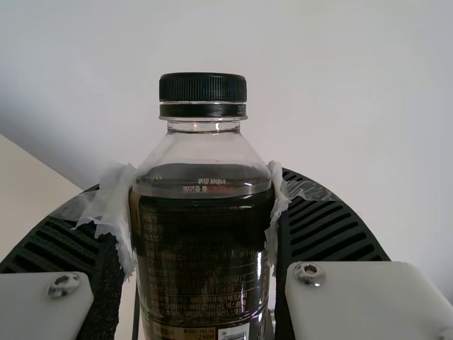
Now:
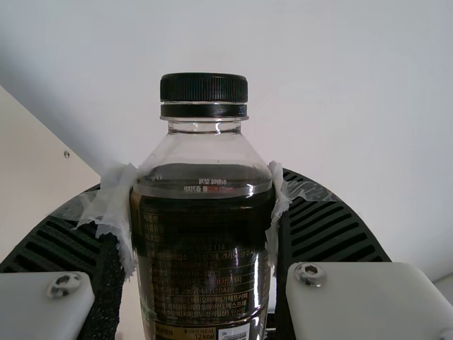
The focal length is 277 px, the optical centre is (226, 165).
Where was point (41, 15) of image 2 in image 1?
[64, 89]
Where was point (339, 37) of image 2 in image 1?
[346, 52]
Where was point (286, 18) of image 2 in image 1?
[288, 45]
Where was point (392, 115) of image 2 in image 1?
[419, 115]
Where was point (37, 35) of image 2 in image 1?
[62, 106]
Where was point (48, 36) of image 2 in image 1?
[72, 104]
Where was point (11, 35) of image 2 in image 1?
[42, 110]
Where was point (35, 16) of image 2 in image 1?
[60, 90]
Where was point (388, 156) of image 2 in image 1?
[423, 157]
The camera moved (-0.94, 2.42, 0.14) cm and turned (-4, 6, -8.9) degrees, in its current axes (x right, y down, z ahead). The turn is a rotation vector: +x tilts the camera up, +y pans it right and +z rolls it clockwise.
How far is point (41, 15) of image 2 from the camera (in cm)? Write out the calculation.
Same point in image 1: (64, 89)
Lens distortion: small
Without the rotation = (64, 89) rotated by (4, -6, 8.9) degrees = (35, 32)
Disparity in y = 32 − 15 = 17 px
Pixels from centre = 32 − 165 = -133 px
Depth = (focal length × move down − pixels from centre × move ahead) ÷ disparity = (277 × 2.42 − (-133) × 0.14) ÷ 17 = (670.34 − (-18.62)) ÷ 17 = 688.96 ÷ 17 = 40.5 cm
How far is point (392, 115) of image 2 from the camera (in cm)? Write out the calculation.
Same point in image 1: (419, 115)
Lens distortion: small
Without the rotation = (419, 115) rotated by (4, -6, 8.9) degrees = (387, 126)
Disparity in y = 126 − 115 = 11 px
Pixels from centre = 126 − 165 = -39 px
Depth = (focal length × move down − pixels from centre × move ahead) ÷ disparity = (277 × 2.42 − (-39) × 0.14) ÷ 11 = (670.34 − (-5.46)) ÷ 11 = 675.8 ÷ 11 = 61.4 cm
